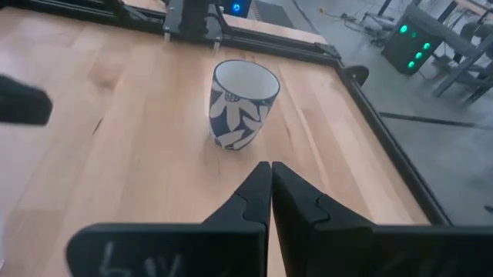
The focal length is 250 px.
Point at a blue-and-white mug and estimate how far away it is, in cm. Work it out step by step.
Location: (245, 88)
Edge pixels: (238, 149), (249, 61)
Span in pixels = √((249 − 238)² + (149 − 61)²) = 89 px
Actual span ≈ 12.3 cm
Distance from the camera = focal length × actual span / span in pixels = 250 × 12.3 / 89 = 34.6 cm
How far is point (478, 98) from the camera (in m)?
3.323
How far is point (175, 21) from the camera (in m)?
0.546
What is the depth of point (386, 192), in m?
0.392
